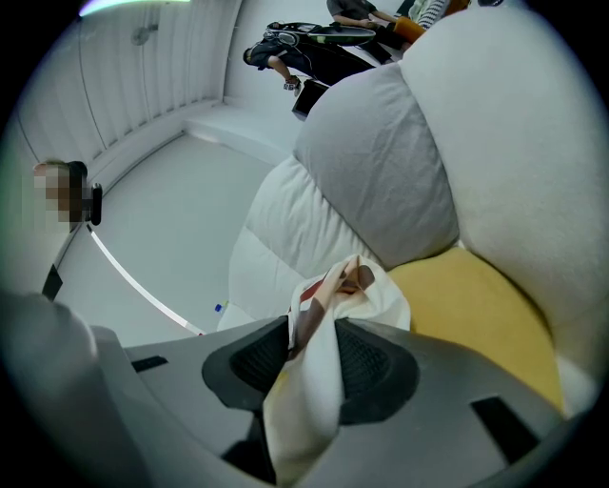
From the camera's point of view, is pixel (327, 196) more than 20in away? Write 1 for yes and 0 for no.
0
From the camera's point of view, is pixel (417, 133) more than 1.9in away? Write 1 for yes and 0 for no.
1
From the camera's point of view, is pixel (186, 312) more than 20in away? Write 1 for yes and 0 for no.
1
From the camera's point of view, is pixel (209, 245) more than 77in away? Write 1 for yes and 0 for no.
0
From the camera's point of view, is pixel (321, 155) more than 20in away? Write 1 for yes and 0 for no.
0
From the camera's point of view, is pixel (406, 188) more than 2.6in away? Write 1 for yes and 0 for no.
1
